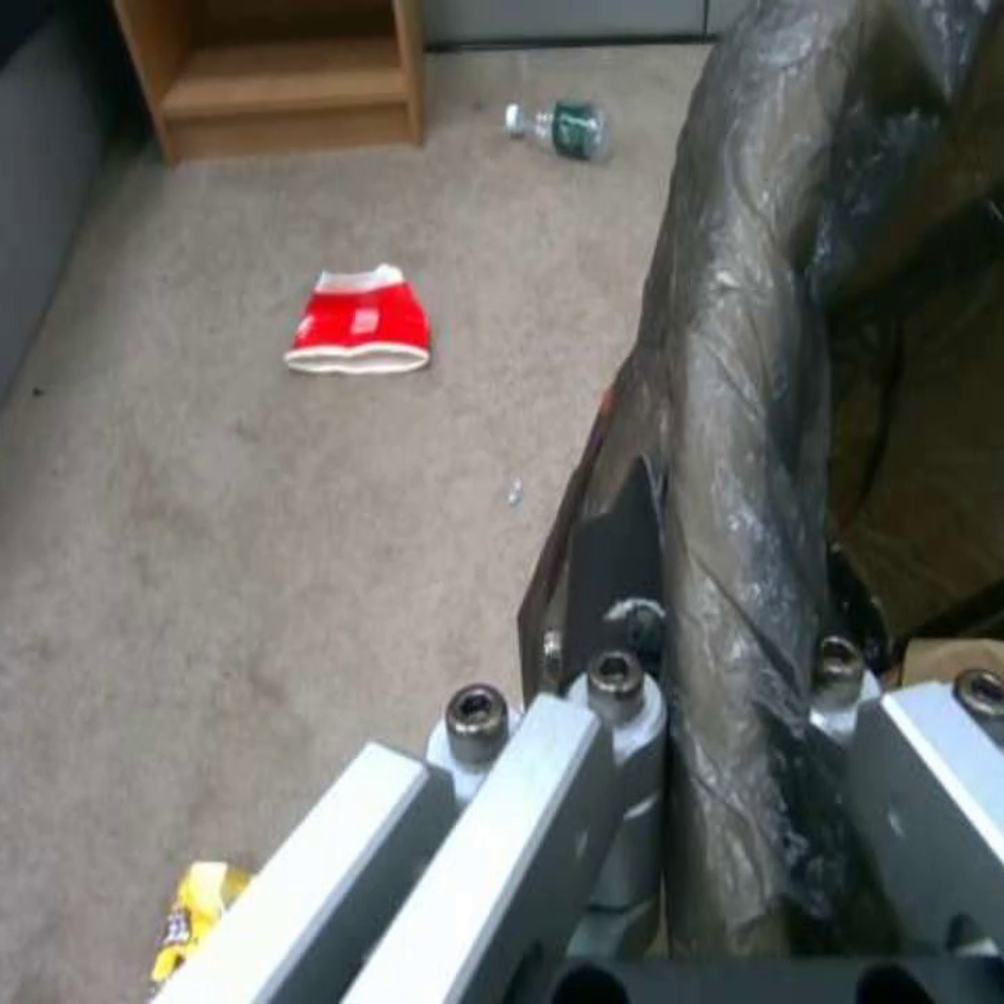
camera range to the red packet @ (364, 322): 77.9 cm
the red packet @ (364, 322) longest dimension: 14.3 cm
